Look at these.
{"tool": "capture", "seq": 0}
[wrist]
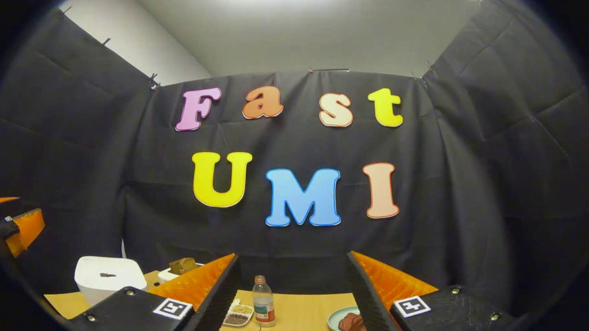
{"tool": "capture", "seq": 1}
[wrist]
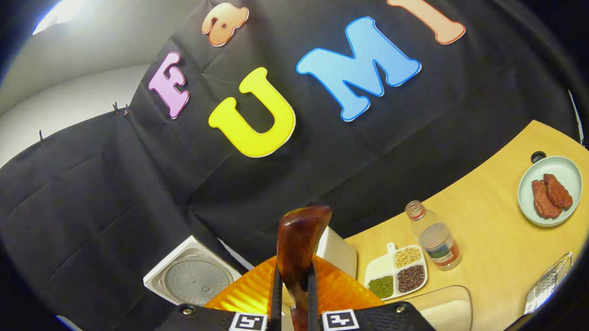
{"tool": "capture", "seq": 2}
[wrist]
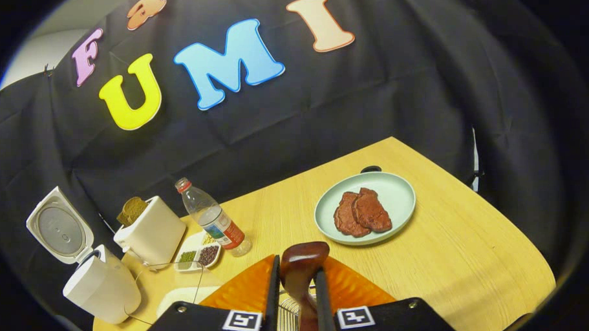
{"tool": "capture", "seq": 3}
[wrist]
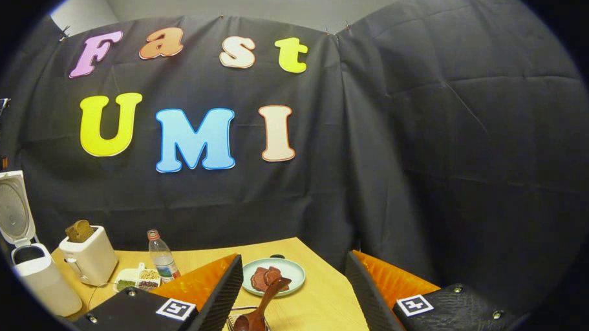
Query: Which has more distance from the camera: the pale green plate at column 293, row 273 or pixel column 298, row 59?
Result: pixel column 298, row 59
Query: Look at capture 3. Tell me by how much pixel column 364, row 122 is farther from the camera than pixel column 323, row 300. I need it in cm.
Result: 55 centimeters
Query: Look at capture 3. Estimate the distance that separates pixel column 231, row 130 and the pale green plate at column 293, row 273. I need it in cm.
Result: 71 centimeters
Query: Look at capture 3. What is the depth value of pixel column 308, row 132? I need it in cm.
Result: 104 centimeters
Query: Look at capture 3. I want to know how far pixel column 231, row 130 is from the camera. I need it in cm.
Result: 90 centimeters
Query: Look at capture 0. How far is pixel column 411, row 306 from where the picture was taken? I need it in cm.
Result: 6 centimeters
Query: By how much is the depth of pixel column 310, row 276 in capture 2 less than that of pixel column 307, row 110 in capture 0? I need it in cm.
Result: 102 centimeters
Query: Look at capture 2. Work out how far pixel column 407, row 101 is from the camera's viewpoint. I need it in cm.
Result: 65 centimeters
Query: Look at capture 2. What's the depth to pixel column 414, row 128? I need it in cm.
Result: 68 centimeters
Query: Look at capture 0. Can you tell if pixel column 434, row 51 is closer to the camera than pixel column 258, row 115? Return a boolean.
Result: false
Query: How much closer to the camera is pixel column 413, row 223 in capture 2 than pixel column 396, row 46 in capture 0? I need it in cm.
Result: 163 centimeters
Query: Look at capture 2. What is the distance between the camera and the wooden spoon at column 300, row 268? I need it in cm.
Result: 11 centimeters
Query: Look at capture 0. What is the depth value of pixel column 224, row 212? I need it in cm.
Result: 99 centimeters
